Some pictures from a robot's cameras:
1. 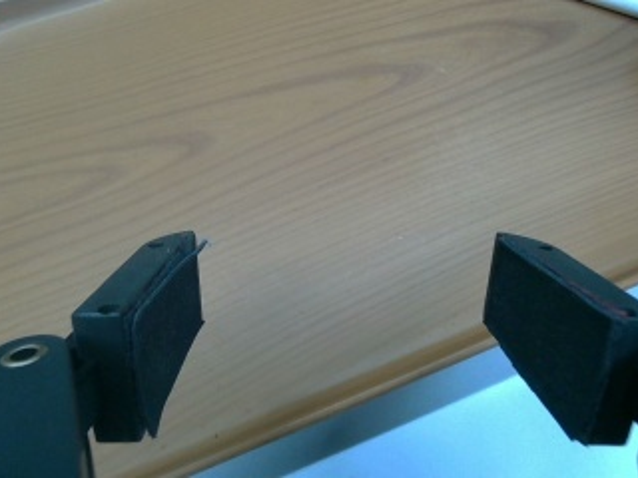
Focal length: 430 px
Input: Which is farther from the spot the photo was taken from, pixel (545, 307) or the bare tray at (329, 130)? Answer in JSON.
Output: {"value": "bare tray at (329, 130)"}
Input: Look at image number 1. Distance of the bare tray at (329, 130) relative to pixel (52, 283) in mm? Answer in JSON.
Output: {"value_mm": 123}
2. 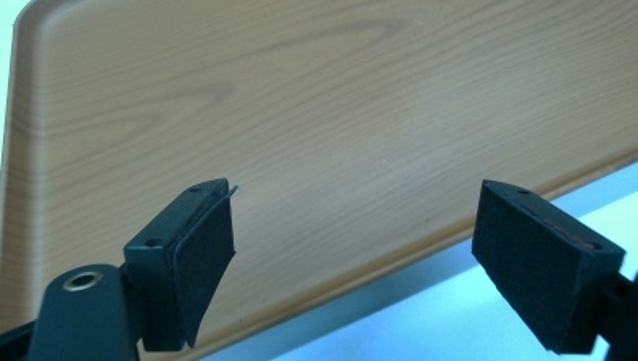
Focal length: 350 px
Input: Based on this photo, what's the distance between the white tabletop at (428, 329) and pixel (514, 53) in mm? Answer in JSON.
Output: {"value_mm": 139}
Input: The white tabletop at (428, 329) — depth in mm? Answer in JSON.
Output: {"value_mm": 124}
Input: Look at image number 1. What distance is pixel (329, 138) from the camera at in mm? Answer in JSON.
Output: {"value_mm": 180}
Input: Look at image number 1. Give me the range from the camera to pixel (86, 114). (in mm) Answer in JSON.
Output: {"value_mm": 196}
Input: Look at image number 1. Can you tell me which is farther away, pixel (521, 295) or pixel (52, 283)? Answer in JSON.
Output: {"value": "pixel (52, 283)"}
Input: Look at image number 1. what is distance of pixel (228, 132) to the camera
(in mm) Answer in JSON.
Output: {"value_mm": 185}
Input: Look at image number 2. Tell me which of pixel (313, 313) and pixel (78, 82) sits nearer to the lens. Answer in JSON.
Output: {"value": "pixel (313, 313)"}
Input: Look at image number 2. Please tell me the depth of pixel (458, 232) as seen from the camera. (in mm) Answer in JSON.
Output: {"value_mm": 135}
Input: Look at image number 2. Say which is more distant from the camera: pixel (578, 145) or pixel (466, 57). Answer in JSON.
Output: {"value": "pixel (466, 57)"}
